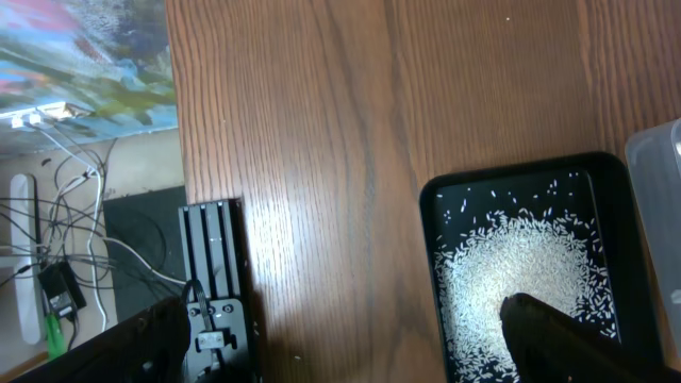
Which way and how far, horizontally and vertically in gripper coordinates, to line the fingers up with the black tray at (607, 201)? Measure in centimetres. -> The gripper should go 25.3 cm right and 8.0 cm down.
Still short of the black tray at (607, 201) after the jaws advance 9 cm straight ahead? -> yep
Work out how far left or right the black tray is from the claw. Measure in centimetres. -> Just about 25.3 cm right.
